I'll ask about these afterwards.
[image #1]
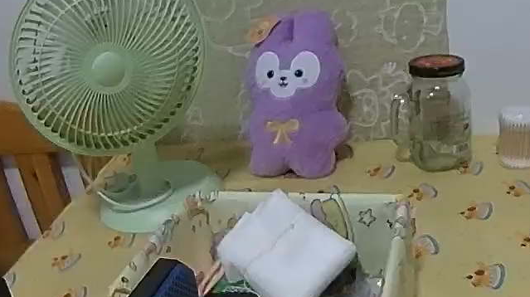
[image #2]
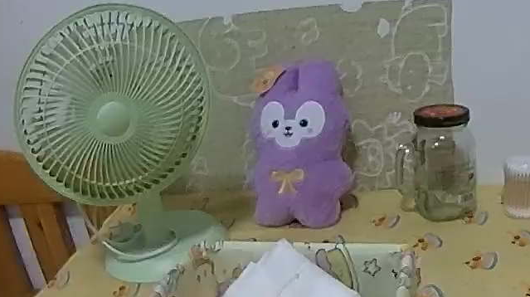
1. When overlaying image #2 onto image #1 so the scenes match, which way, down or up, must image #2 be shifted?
up
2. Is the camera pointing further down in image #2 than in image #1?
no
